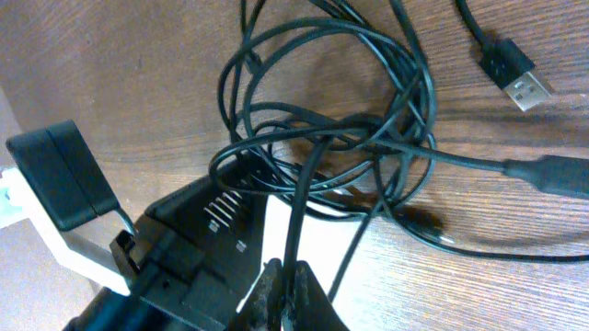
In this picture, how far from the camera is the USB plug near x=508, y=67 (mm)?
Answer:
124
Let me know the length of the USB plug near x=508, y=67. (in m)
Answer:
0.032
